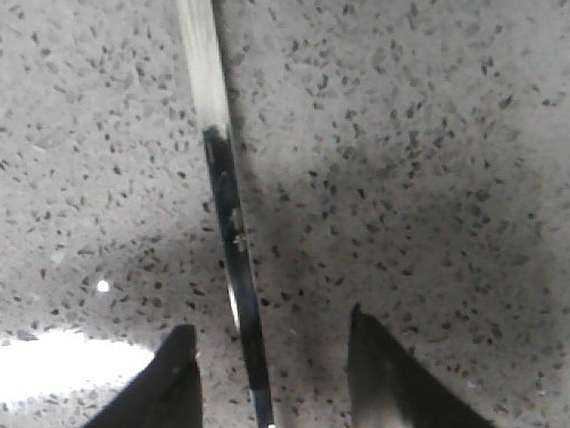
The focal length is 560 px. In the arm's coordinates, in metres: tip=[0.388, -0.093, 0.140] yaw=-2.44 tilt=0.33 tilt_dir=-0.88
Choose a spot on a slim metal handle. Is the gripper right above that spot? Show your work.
Slim metal handle: at (217, 177)
Spot straight below the gripper: (278, 329)
Error right in the picture ≈ -0.015 m
Error up in the picture ≈ 0.040 m
Picture right, in the arm's axes = (cos(yaw), sin(yaw)) = (cos(-2.44), sin(-2.44)) = (-0.764, -0.645)
Picture up, in the arm's axes = (-sin(yaw), cos(yaw)) = (0.645, -0.764)
Move = error right × picture right + error up × picture up = -0.015 × (-0.764, -0.645) + 0.040 × (0.645, -0.764) = (0.037, -0.021) m
Target = tip + move = (0.388, -0.093) + (0.037, -0.021) = (0.425, -0.114) m
Distance to move = √(0.037² + (-0.021)²) = 0.043 m
Lined up (within 0.02 m)? 0.043 ≥ 0.02, so no
